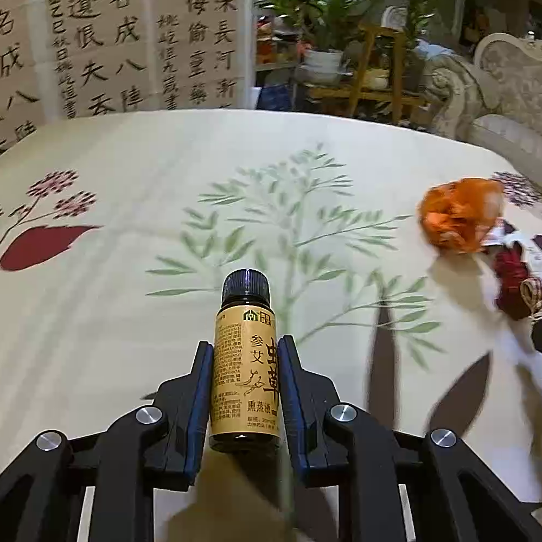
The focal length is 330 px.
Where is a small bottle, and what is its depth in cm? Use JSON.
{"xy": [244, 393], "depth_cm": 9.9}
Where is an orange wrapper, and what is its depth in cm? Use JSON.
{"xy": [458, 211], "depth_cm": 18.8}
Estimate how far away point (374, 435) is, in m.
0.066
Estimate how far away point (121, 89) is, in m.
0.754
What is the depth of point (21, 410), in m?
0.130
